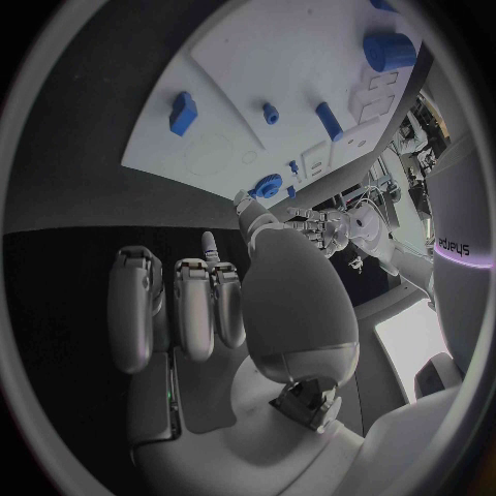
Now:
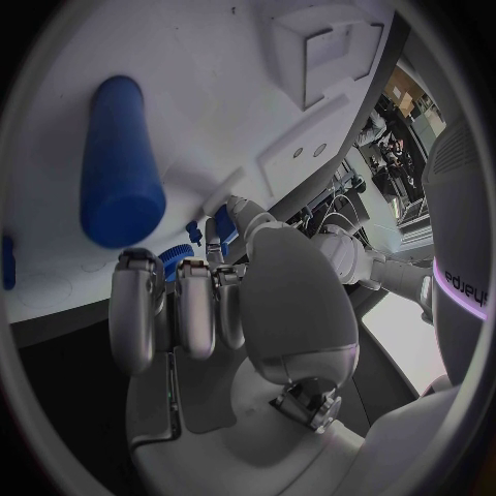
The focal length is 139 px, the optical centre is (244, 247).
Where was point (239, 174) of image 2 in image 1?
[323, 143]
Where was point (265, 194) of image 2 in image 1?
[327, 162]
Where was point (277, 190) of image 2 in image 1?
[333, 162]
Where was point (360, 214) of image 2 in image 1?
[391, 219]
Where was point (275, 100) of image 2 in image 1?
[347, 116]
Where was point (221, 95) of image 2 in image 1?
[335, 112]
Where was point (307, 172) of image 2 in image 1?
[352, 156]
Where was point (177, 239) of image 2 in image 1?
[280, 168]
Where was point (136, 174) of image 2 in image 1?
[341, 130]
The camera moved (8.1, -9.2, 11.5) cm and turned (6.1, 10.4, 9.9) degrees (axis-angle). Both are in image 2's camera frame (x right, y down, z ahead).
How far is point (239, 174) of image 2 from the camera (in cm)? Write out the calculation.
In image 1: (323, 143)
Lens distortion: too large to triangulate
Depth by eye ≈ 11.7 cm
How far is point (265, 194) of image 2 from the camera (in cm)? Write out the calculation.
In image 1: (327, 162)
Lens distortion: too large to triangulate
Depth by eye ≈ 19.1 cm
